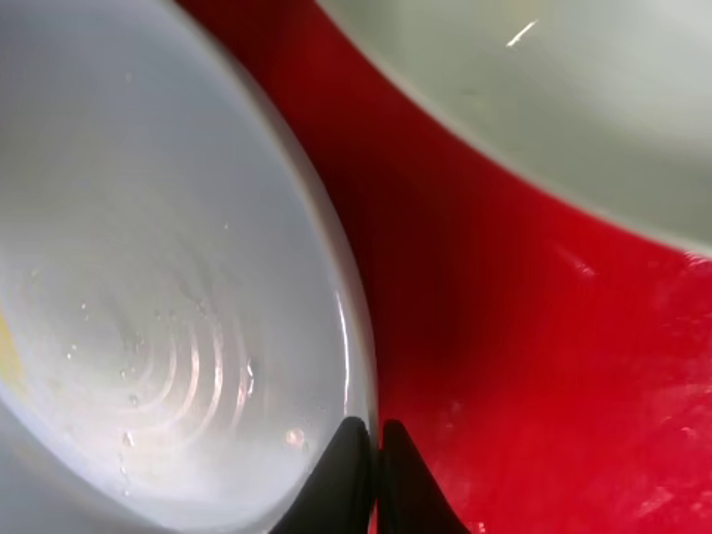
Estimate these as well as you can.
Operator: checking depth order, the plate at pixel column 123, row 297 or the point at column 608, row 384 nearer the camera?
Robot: point at column 608, row 384
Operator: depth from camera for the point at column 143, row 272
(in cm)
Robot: 11.6
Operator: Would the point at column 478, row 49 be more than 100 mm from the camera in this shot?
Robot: no
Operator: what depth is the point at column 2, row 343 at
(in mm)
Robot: 148
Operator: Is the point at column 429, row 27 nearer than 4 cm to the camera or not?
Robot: no
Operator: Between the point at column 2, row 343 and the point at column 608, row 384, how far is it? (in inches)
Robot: 6.5
